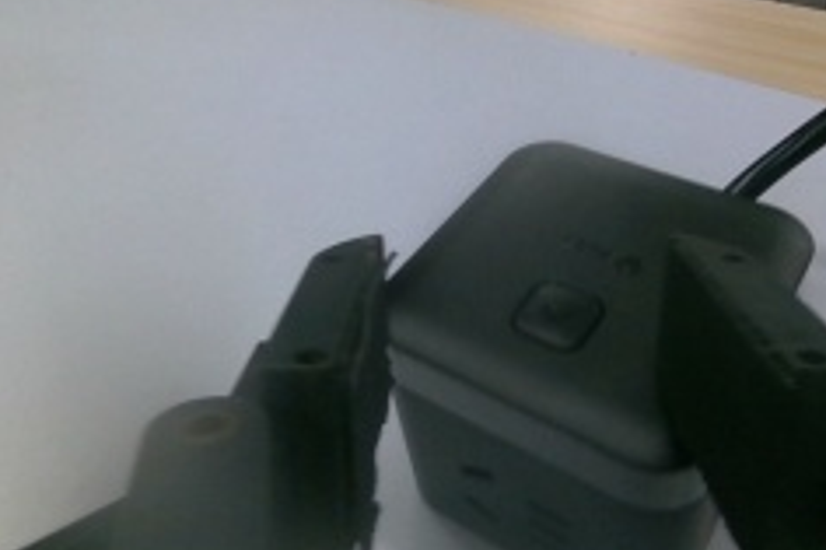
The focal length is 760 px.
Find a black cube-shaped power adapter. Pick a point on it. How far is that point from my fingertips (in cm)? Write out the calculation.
Where the fingertips would meet: at (517, 295), depth ≈ 11.2 cm
Black cube-shaped power adapter: at (547, 460), depth ≈ 11.7 cm
Forward = object depth − fingertip depth = 11.7 − 11.2 = 0.5 cm
Right of the fingertips ≈ 0.5 cm
Down from the fingertips ≈ 2.6 cm
Straight-line distance = √(forward² + right² + down²) = √(0.5² + 0.5² + 2.6²) = 2.7 cm
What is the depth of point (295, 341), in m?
0.079
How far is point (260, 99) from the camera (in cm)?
28.3
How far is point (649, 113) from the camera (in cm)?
25.2
